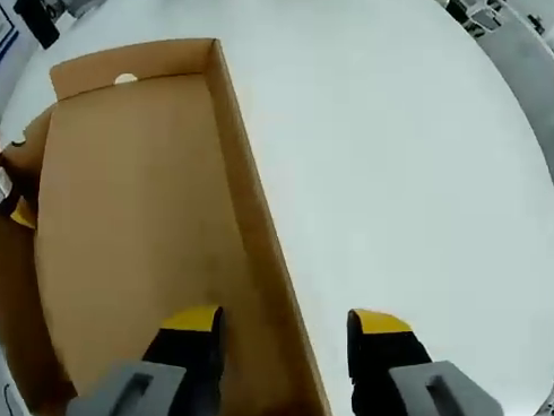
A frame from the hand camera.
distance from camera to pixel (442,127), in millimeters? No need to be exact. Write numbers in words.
two hundred fifty-two millimetres
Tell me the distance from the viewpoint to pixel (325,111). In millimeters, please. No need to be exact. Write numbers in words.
two hundred forty-two millimetres
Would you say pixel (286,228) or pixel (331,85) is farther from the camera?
pixel (331,85)
